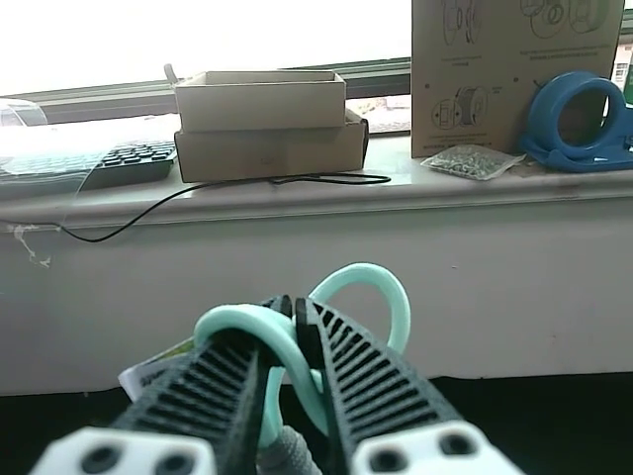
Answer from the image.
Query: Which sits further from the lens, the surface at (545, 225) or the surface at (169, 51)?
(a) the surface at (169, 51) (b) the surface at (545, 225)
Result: (a)
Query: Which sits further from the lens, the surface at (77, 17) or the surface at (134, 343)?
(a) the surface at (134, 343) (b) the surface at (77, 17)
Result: (b)
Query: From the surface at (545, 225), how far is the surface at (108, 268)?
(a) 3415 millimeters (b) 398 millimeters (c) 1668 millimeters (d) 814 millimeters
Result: (b)
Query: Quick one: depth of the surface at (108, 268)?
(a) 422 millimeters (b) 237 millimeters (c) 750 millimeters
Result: (a)
